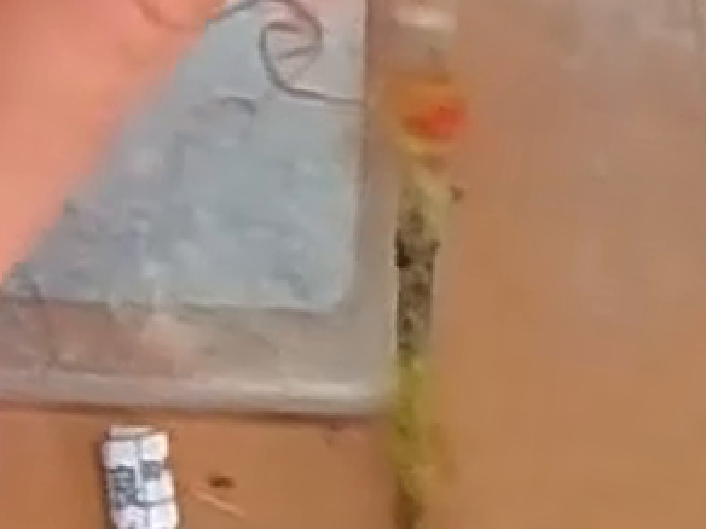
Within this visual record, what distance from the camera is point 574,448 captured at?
0.853 ft

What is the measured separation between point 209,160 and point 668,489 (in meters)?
0.08

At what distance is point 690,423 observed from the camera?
26.2cm

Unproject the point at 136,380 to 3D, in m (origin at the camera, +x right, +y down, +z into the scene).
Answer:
(-0.029, 0.016, 0.252)

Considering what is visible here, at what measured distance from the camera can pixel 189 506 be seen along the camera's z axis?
0.840ft

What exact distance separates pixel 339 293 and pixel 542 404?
0.03 meters

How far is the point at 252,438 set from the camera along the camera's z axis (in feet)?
0.84

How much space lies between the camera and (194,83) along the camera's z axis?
0.25 meters

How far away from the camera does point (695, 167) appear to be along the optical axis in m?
0.26

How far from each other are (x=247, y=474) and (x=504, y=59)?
0.07m

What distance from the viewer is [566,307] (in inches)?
10.17

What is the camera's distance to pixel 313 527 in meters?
0.26

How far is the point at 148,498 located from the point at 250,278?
0.03 metres

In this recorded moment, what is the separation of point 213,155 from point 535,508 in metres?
0.07

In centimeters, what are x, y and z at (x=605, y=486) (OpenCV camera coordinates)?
(3.4, 3.0, 26.2)

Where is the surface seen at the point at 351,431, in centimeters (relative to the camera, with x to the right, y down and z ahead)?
(0.0, 2.2, 25.7)

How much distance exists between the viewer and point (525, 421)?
259 millimetres
